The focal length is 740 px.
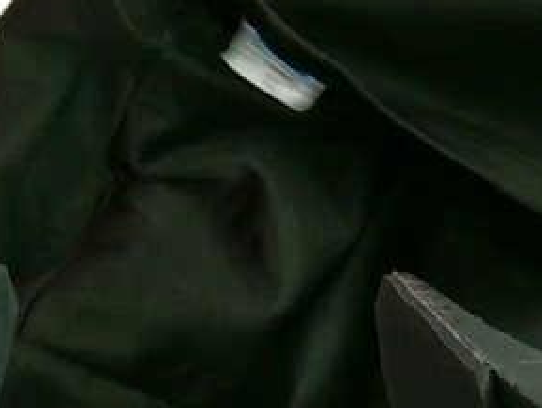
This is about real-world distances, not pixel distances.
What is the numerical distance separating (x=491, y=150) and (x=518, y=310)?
0.05 m

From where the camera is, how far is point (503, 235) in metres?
0.24

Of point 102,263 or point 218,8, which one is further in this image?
point 218,8

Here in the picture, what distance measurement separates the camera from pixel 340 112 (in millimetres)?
230

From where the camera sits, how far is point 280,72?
8.72 inches

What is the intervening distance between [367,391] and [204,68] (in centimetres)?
10.8

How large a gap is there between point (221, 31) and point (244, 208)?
5.4cm

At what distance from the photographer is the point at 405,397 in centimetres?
12.8

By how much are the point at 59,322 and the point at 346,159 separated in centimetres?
10.3

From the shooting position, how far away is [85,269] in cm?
18.9

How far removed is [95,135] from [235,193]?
0.04 metres

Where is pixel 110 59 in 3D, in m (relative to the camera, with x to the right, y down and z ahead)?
(-0.045, -0.040, 0.204)

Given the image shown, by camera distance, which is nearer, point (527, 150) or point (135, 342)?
point (135, 342)

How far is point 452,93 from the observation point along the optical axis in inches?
9.07

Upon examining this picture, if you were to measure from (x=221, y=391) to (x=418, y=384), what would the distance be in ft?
0.32

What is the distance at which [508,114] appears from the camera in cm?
23.2

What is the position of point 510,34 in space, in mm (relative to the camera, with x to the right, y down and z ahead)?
(69, -49, 220)

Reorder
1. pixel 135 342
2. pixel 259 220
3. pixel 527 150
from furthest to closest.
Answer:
pixel 527 150
pixel 259 220
pixel 135 342

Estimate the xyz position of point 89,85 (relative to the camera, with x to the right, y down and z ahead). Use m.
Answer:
(-0.051, -0.033, 0.204)

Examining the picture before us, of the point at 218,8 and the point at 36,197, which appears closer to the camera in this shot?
the point at 36,197

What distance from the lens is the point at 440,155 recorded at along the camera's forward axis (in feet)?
0.76

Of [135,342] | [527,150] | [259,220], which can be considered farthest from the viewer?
[527,150]

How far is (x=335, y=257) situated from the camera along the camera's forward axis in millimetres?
224
